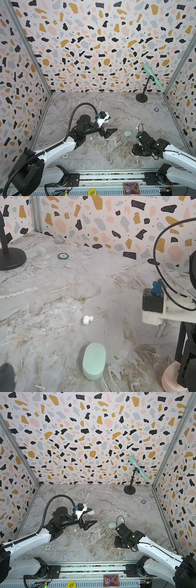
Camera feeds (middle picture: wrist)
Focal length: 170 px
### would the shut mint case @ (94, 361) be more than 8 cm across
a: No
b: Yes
a

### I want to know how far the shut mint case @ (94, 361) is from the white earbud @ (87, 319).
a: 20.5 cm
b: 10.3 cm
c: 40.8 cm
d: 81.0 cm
b

